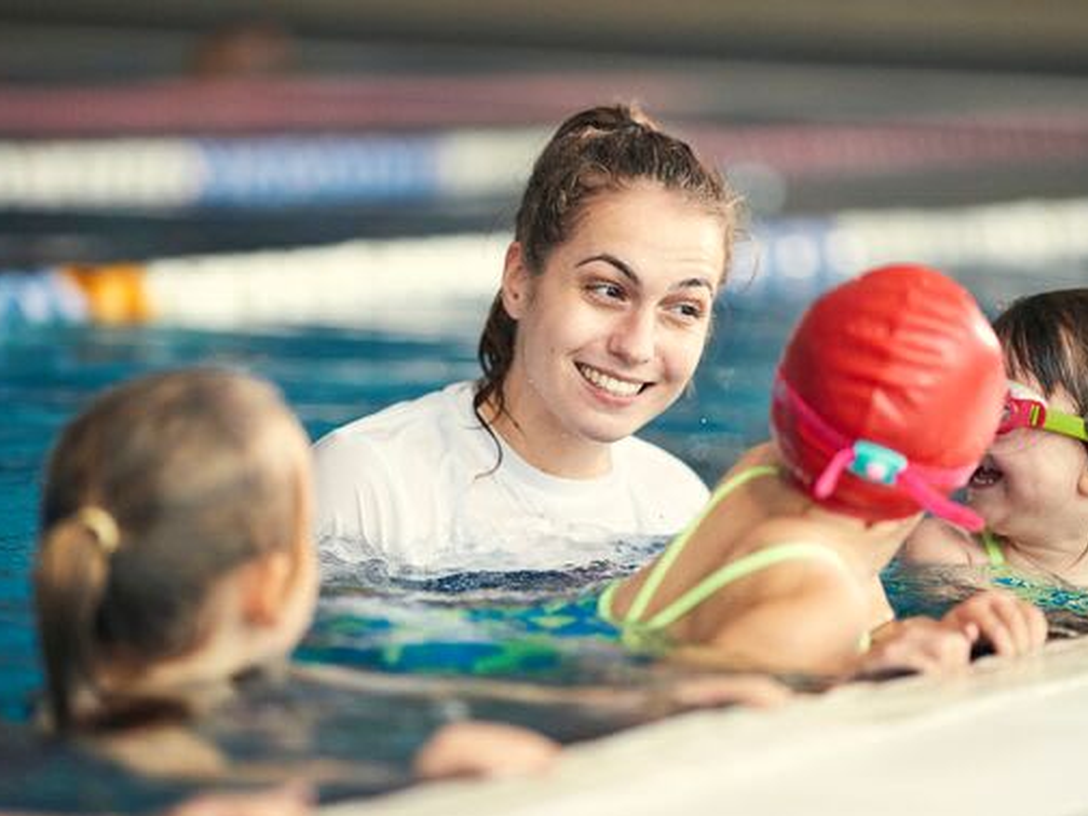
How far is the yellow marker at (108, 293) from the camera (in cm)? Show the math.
Edge pixels: (65, 271), (146, 271)
Real size across the line of sight ≈ 29.6 cm
Size in pixels = 146 - 65 = 81 px
Focal length ≈ 3790 px
Distance = focal length * real size / size in pixels = 3790 * 29.6 / 81 = 1385.0 cm
